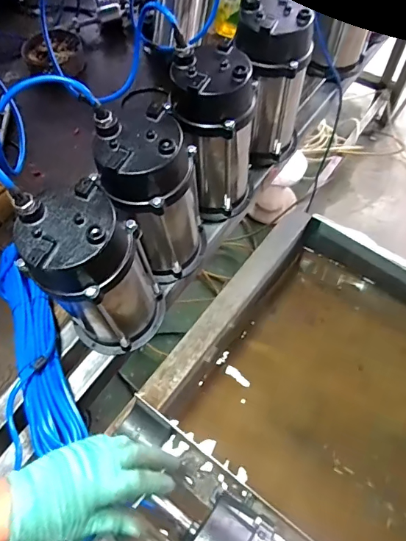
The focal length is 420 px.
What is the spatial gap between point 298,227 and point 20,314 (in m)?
0.471

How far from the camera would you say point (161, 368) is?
24.61 inches

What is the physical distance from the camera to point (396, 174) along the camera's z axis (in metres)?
1.716

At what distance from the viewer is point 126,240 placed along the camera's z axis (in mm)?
485

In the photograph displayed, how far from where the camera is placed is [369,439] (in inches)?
28.78

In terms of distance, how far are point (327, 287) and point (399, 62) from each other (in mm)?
1227

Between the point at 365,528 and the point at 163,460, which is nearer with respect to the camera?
the point at 163,460

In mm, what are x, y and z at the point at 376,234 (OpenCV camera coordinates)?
(664, -136, 1619)

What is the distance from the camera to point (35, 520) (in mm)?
396

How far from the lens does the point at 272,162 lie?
79.3cm

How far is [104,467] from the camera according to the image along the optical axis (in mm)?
417

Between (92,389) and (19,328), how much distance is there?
0.461 ft

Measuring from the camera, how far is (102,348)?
64.3 cm

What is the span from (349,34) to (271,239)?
0.493 m

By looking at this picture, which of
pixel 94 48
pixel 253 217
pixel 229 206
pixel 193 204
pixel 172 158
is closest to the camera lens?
pixel 172 158

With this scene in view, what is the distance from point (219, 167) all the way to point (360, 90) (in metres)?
1.419

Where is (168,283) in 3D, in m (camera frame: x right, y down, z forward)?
(-0.056, 0.021, 0.680)

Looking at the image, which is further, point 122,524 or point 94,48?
point 94,48

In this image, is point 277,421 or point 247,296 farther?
point 277,421

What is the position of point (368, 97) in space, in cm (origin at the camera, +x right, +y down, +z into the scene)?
(69.0, -72.4, 177.1)

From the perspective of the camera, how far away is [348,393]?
30.06 inches

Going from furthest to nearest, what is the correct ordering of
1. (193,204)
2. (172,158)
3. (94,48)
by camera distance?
(94,48) → (193,204) → (172,158)

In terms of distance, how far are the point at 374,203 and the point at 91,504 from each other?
1.537m
